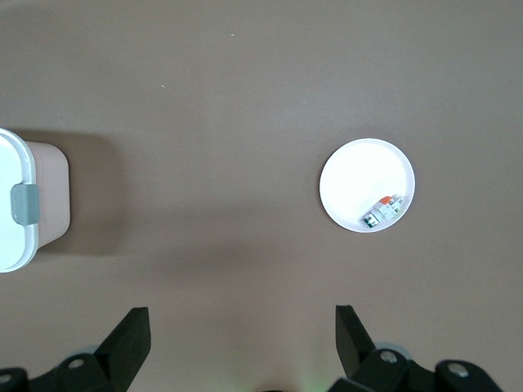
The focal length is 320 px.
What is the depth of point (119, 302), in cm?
68.2
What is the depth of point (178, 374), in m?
0.702
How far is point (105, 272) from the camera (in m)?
0.674
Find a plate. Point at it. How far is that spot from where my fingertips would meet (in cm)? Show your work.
Where the fingertips would meet: pixel (242, 312), depth ≈ 16.4 cm
Plate: pixel (347, 181), depth ≈ 63.0 cm
Forward = object depth - fingertip depth = 63.0 - 16.4 = 46.6 cm
Right of the fingertips ≈ 17.9 cm
Down from the fingertips ≈ -9.1 cm
Straight-line distance = √(forward² + right² + down²) = √(46.6² + 17.9² + (-9.1)²) = 50.7 cm
